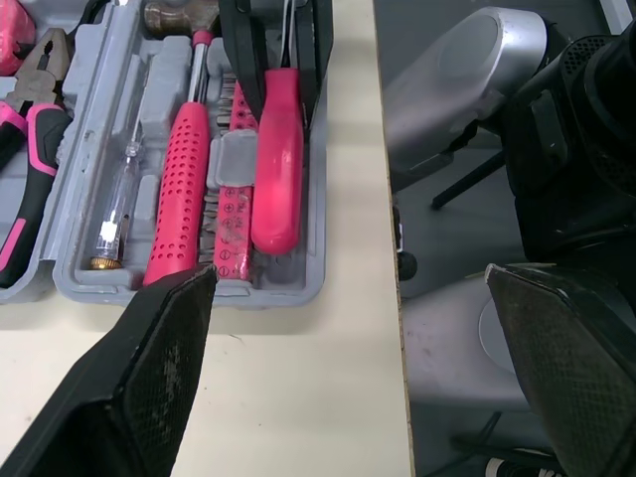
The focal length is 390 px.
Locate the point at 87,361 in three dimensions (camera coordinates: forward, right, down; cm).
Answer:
(6.1, -3.7, 1.9)

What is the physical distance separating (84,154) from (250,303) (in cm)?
11.3

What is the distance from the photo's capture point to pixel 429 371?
284mm

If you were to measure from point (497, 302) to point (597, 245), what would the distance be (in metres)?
0.195

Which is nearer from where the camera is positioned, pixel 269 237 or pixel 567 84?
pixel 269 237

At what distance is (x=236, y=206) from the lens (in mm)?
184

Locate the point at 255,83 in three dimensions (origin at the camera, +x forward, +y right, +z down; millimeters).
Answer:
(177, -30, -71)

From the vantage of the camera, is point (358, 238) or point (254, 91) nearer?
point (254, 91)

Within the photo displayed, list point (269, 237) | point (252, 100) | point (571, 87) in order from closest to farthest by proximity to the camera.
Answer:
1. point (269, 237)
2. point (252, 100)
3. point (571, 87)

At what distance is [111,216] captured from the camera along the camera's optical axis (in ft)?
0.606

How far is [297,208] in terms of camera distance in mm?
169

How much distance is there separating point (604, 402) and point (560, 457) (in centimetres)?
1.9

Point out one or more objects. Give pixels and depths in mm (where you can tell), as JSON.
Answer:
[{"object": "clear tester pen", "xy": [118, 199]}, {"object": "hammer", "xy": [178, 199], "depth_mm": 184}]

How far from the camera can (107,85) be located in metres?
0.206

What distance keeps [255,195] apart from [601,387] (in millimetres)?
137

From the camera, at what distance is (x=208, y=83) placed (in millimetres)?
220

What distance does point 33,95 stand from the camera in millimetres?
207

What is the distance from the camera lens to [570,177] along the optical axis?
238 millimetres
